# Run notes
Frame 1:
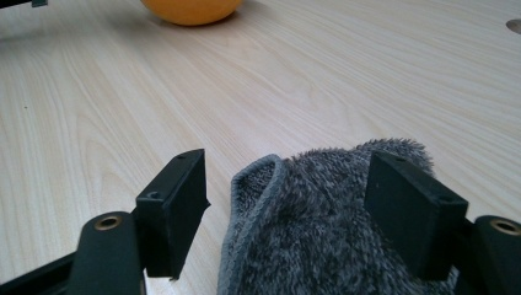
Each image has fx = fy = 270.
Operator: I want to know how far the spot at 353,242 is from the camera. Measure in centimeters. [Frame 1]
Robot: 11.7 centimeters.
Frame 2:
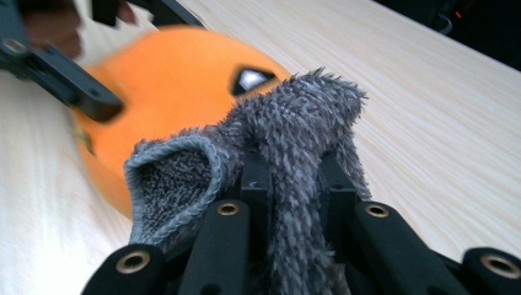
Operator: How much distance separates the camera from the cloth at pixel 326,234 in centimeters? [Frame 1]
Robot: 13.1 centimeters.
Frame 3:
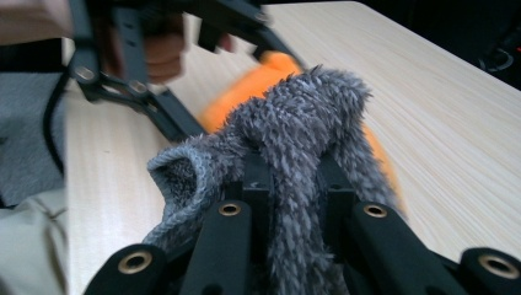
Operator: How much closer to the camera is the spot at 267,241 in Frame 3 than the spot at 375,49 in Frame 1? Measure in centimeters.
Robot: 21.2 centimeters.
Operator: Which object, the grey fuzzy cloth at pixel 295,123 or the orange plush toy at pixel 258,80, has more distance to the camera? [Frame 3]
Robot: The orange plush toy.
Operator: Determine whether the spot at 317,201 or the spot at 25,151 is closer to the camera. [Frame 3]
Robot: The spot at 317,201.
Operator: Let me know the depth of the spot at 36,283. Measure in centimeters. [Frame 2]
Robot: 13.7 centimeters.
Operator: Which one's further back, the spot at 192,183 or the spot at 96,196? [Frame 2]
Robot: The spot at 96,196.
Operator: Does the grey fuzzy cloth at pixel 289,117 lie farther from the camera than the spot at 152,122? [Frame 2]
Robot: No.
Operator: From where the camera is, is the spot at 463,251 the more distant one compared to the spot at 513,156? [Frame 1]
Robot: No.
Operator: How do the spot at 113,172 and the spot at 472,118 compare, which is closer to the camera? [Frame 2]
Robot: The spot at 113,172.
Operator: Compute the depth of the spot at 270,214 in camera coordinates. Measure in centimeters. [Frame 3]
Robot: 7.4 centimeters.
